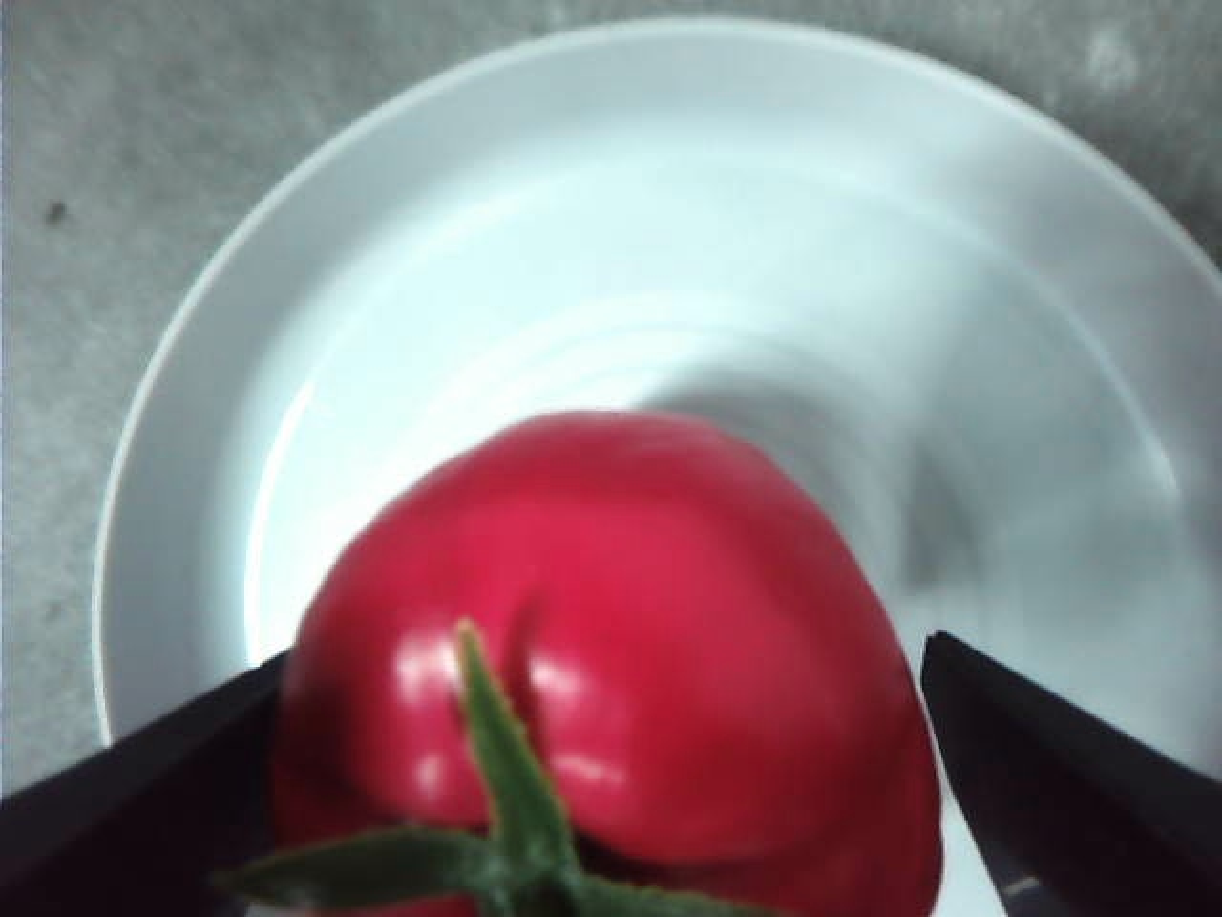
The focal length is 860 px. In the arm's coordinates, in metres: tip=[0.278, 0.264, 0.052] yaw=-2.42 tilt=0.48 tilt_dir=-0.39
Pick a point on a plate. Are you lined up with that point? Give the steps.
Plate: pixel (189, 478)
Where the gripper would land: (633, 663)
Offset right in the picture ≈ -0.082 m
Offset up in the picture ≈ 0.027 m
Picture right, in the arm's axes = (cos(yaw), sin(yaw)) = (cos(-2.42), sin(-2.42)) = (-0.751, -0.661)
Picture up, in the arm's axes = (-sin(yaw), cos(yaw)) = (0.661, -0.751)
Move = offset right × picture right + offset up × picture up = -0.082 × (-0.751, -0.661) + 0.027 × (0.661, -0.751) = (0.079, 0.034) m
Goal = tip + move = (0.278, 0.264) + (0.079, 0.034) = (0.357, 0.298) m
Length of the move = √(0.079² + 0.034²) = 0.086 m
Lined up (within 0.02 m)? 0.086 ≥ 0.02, so no
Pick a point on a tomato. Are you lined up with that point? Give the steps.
Tomato: pixel (611, 631)
Where the gripper would land: (633, 663)
Offset right in the picture ≈ 0.008 m (measured in the arm's xy plane; from this camera angle, the point appears left of the landing spot)
Offset up in the picture ≈ 0.012 m
Picture right, in the arm's axes = (cos(yaw), sin(yaw)) = (cos(-2.42), sin(-2.42)) = (-0.751, -0.661)
Picture up, in the arm's axes = (-sin(yaw), cos(yaw)) = (0.661, -0.751)
Move = offset right × picture right + offset up × picture up = 0.008 × (-0.751, -0.661) + 0.012 × (0.661, -0.751) = (0.002, -0.014) m
Goal = tip + move = (0.278, 0.264) + (0.002, -0.014) = (0.280, 0.250) m
Length of the move = √(0.002² + (-0.014)²) = 0.014 m
Lined up (within 0.02 m)? 0.014 < 0.02, so yes
